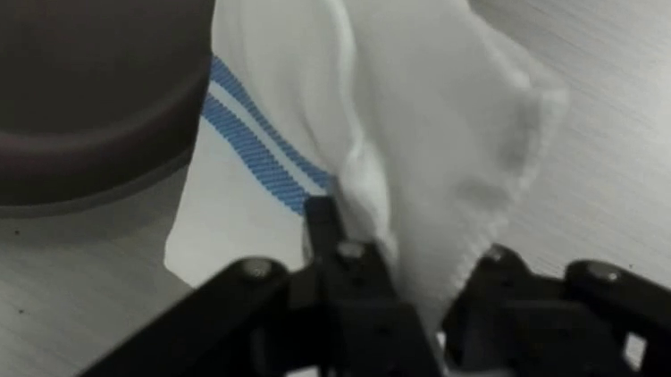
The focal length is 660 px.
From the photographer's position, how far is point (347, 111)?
0.490 ft

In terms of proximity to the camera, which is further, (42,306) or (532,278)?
(42,306)

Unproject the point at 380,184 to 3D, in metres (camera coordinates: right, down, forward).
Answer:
(0.009, -0.001, 0.146)

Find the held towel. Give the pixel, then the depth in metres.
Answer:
[285, 26], 0.157 metres

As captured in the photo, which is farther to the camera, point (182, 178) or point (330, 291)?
point (182, 178)

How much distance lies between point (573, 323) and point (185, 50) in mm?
317

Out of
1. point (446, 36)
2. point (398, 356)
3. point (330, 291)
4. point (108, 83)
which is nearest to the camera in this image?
point (398, 356)

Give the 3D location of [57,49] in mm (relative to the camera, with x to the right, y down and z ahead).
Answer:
(-165, -83, 371)

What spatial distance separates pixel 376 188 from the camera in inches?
5.72

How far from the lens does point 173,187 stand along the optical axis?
0.385m

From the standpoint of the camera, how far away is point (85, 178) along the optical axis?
35.2 centimetres

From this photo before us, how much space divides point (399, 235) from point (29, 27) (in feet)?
1.034

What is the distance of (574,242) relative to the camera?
40.1 centimetres

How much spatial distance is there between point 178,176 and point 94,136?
55 millimetres

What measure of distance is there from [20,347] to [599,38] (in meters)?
0.388

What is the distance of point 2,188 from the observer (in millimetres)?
339

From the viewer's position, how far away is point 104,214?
383mm

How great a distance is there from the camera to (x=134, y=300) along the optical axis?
0.387 metres
